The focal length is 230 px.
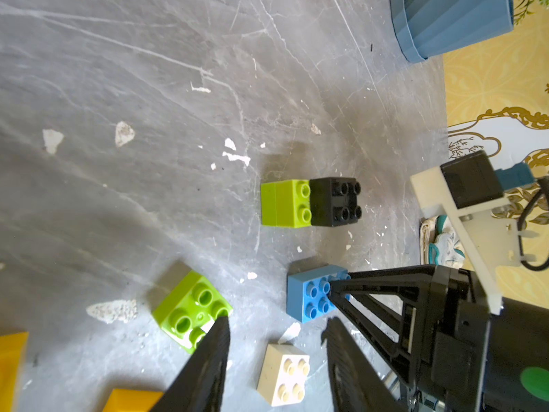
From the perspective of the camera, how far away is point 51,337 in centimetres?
10.7

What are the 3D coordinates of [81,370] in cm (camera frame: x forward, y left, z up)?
(11.4, 9.4, -7.5)

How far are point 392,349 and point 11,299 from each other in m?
0.215

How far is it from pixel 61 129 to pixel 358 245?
277mm

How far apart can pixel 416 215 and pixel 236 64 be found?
0.378m

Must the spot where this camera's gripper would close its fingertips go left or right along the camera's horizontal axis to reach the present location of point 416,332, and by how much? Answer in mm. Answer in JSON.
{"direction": "right", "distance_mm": 96}

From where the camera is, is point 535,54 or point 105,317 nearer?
point 105,317

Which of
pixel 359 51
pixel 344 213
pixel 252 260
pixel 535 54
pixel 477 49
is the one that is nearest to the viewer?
pixel 344 213

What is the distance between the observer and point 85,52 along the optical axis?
0.115 m

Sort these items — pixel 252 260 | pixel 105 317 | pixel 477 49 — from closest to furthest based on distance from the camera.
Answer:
pixel 105 317
pixel 252 260
pixel 477 49

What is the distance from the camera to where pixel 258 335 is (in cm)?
18.2

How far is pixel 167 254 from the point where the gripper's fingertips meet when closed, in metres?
0.081

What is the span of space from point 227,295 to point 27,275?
0.340ft

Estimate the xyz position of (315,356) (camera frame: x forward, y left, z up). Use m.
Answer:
(0.225, -0.039, -0.136)

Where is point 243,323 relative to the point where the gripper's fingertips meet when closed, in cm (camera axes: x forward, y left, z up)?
(7.8, 2.3, -3.4)

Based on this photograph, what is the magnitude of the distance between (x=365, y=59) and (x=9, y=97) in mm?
341

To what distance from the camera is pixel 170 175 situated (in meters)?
0.141

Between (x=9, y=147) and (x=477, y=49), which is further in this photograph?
(x=477, y=49)

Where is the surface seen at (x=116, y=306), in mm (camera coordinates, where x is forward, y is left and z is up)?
(123, 84, -50)

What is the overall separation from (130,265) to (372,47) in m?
0.371

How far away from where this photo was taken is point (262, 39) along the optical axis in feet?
0.621

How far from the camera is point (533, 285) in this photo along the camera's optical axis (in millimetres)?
517

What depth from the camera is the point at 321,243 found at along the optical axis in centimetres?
23.4

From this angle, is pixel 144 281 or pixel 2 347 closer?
pixel 2 347

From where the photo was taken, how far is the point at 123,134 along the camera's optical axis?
0.412 ft

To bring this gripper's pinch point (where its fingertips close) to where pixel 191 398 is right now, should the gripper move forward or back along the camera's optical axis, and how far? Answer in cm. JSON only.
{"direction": "back", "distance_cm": 3.7}

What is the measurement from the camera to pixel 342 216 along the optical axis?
0.518ft
